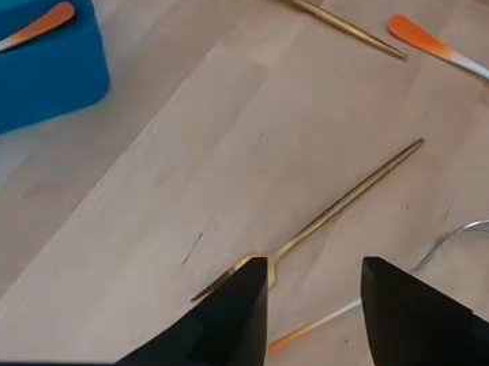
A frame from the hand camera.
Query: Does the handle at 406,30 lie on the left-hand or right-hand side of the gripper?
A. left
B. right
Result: B. right
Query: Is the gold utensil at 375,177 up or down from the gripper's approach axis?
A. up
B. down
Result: B. down
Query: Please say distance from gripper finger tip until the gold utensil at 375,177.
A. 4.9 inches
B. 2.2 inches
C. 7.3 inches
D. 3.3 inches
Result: C. 7.3 inches
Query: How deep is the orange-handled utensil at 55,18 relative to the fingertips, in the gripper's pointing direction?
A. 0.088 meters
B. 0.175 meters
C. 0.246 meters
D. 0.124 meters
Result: C. 0.246 meters
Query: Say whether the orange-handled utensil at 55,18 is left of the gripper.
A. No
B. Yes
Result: B. Yes
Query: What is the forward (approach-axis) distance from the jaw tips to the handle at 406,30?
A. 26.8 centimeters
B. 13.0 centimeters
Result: A. 26.8 centimeters
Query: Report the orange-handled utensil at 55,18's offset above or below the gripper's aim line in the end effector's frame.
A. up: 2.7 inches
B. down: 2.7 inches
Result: A. up: 2.7 inches
